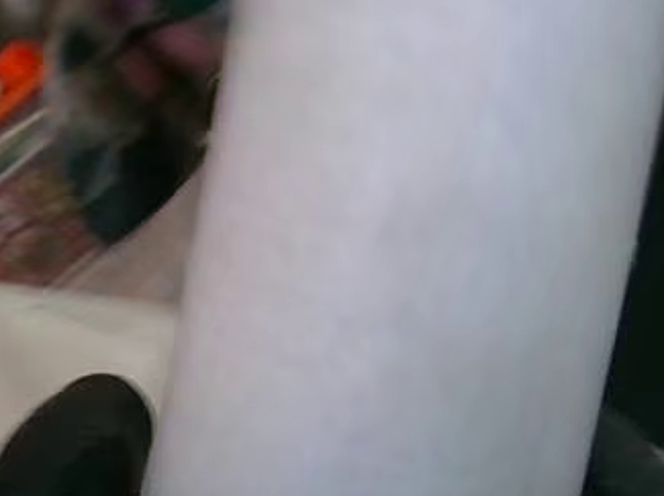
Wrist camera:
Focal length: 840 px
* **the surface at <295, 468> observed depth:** 0.06 metres
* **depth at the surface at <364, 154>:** 0.06 metres
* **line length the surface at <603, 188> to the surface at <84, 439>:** 0.05 metres
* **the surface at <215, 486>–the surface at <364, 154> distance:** 0.03 metres
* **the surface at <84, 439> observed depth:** 0.07 metres
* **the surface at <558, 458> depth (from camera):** 0.07 metres
